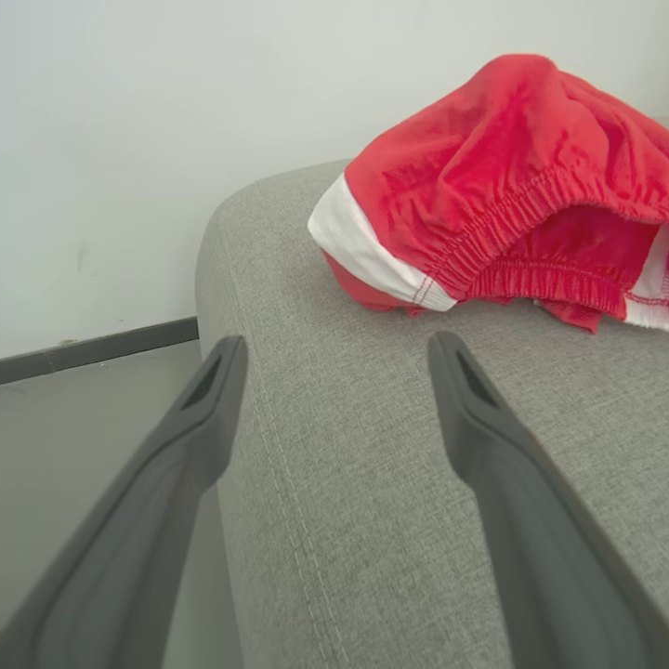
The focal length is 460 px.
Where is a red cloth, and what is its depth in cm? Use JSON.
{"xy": [521, 189], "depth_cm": 16.7}
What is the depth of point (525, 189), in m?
0.166
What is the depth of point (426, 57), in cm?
63.9
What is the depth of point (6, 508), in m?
0.568
